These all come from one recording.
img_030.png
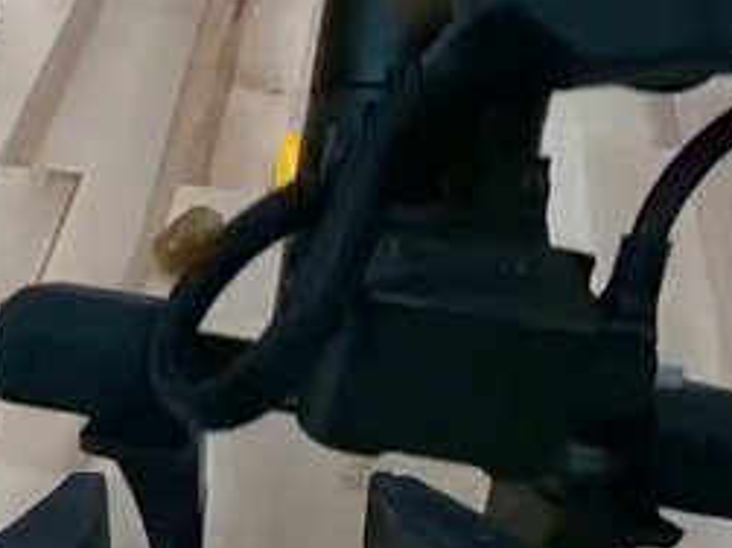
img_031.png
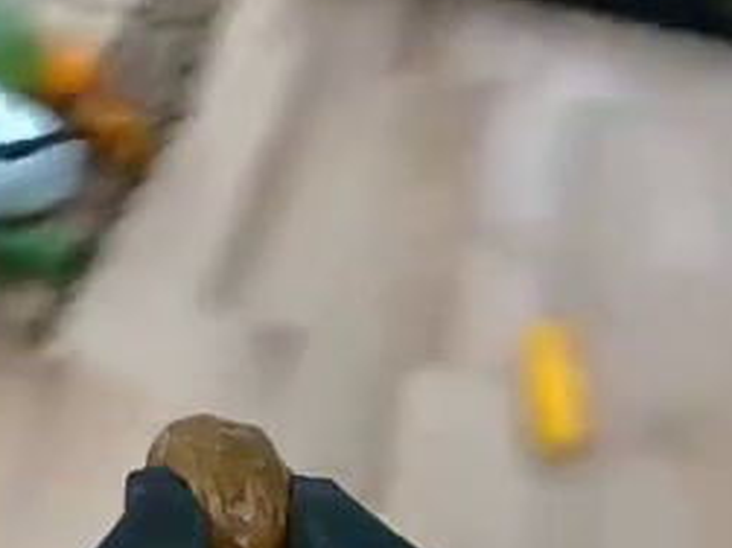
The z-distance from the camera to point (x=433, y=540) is 13 inches.
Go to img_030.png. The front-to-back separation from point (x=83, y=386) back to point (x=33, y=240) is 7 inches.
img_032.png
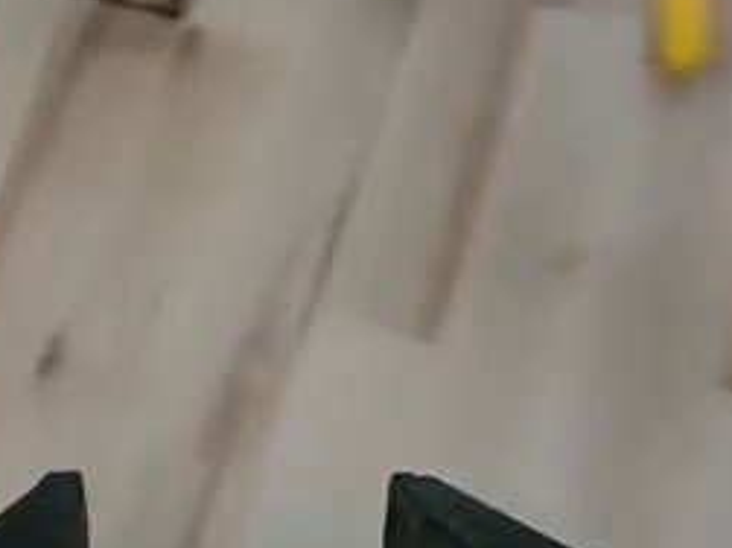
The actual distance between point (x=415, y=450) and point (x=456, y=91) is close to 6 inches.
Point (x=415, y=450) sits 12 inches from the camera.
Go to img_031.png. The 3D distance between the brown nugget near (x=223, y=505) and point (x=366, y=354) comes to 11 inches.
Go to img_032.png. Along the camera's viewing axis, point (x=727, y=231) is 14 inches out.
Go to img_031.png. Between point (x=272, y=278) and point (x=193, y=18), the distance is 7 inches.
